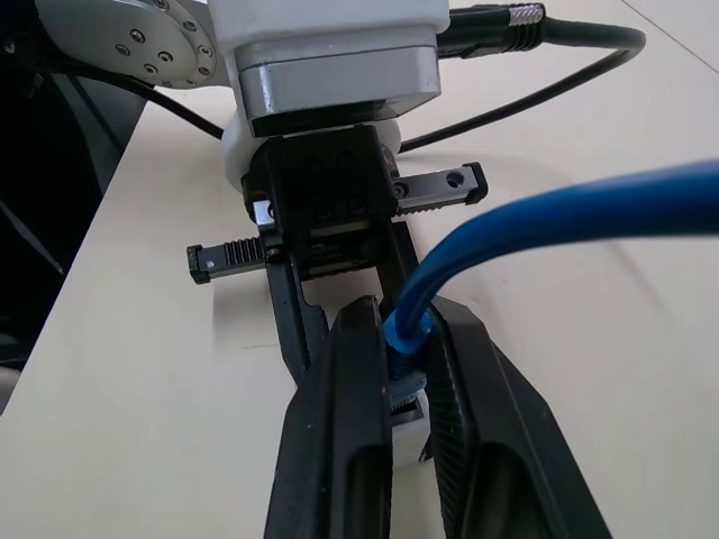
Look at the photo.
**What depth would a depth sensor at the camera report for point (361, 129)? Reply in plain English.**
About 12.4 cm from the camera.

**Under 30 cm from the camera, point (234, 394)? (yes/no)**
Yes.

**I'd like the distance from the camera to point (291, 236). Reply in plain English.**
I'd estimate 12.3 cm.

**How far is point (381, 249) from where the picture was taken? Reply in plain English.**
It's roughly 14.2 cm from the lens.

